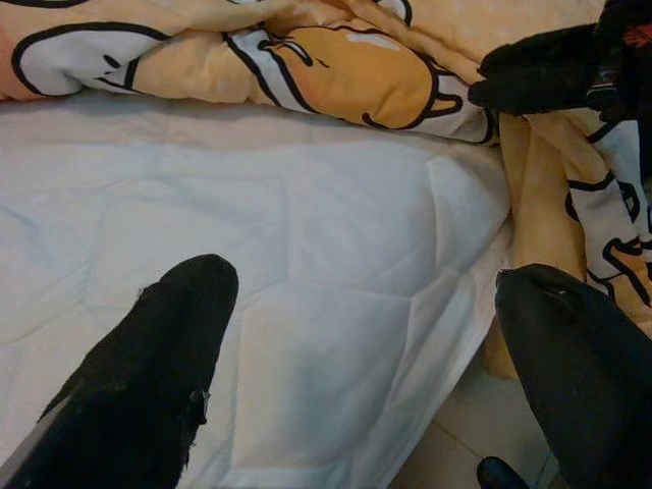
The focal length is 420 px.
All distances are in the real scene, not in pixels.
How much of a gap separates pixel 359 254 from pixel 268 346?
0.283 ft

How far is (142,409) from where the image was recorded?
0.06m

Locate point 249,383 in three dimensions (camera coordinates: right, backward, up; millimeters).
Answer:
(-45, -237, -79)

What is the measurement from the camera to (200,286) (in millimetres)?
85

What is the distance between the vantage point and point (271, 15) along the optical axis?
0.33 metres

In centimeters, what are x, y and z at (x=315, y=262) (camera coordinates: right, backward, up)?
(-0.9, -27.5, -1.2)

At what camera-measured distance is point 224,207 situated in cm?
28.9

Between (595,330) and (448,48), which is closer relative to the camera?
(595,330)

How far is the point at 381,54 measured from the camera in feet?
1.10

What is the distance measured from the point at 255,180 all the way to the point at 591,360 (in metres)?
0.26

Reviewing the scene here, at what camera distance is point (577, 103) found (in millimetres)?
233

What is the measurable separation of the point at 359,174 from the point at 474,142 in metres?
0.11

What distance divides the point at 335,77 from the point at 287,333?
0.637 feet

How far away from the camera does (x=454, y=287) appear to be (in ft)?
1.09

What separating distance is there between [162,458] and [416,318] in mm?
253

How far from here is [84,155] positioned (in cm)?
31.2

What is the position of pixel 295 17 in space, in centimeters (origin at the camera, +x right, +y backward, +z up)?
(-2.7, -34.7, 18.9)

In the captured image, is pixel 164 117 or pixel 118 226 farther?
pixel 164 117

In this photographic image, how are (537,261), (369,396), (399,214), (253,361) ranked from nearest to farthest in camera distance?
1. (253,361)
2. (369,396)
3. (399,214)
4. (537,261)

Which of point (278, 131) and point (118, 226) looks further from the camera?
point (278, 131)

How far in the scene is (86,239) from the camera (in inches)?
10.67

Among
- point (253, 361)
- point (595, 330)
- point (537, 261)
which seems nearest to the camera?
point (595, 330)

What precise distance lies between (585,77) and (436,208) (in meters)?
0.13
